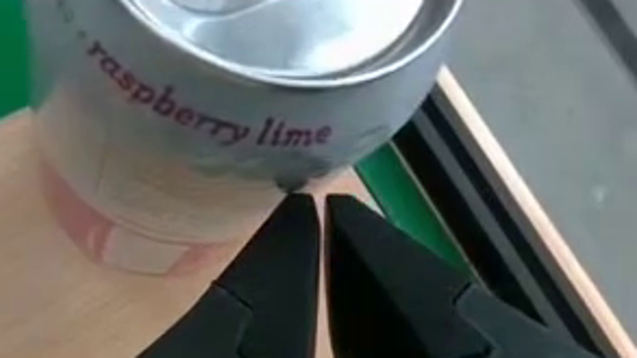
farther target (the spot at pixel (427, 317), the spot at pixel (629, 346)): spot at pixel (629, 346)
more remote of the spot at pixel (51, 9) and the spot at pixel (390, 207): spot at pixel (390, 207)
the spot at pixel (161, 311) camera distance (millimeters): 190
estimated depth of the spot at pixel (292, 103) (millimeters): 86
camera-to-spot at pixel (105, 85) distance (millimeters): 90
